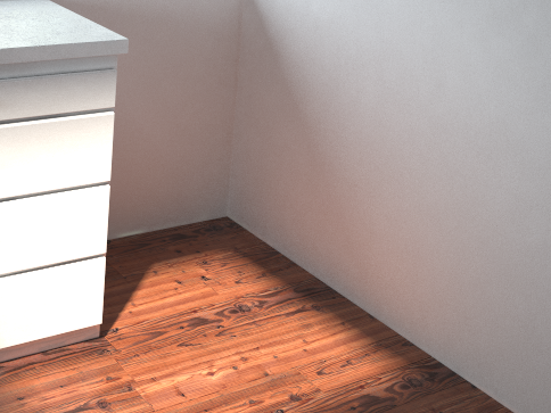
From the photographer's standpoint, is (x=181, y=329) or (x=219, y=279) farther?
(x=219, y=279)

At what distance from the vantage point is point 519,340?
9.27ft

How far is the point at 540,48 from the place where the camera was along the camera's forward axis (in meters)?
2.56

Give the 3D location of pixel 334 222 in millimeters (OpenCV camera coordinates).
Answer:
(189, 46, 3371)

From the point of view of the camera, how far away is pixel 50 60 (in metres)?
2.58

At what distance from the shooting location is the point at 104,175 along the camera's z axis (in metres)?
2.79

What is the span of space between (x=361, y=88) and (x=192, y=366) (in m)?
0.96

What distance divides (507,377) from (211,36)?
148 centimetres

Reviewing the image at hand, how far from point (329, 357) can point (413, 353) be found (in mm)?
256

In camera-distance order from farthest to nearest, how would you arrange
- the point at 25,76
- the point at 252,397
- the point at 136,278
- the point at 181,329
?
the point at 136,278 > the point at 181,329 > the point at 252,397 > the point at 25,76

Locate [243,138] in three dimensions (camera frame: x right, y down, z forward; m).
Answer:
(-0.12, -0.24, 3.72)

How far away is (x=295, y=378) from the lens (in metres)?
2.93

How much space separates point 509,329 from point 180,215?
4.44 ft

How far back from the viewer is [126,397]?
276 centimetres

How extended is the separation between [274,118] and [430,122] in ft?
2.50

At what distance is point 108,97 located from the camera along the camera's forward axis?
2.70 meters

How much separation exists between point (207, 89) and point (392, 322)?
3.39 ft

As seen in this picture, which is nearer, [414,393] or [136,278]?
[414,393]

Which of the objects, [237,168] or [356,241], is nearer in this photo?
[356,241]

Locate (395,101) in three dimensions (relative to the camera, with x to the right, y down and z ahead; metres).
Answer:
(0.36, -0.31, 3.03)

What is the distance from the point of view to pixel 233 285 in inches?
133

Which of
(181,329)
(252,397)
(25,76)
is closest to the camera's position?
(25,76)

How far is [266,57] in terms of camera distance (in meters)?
3.52
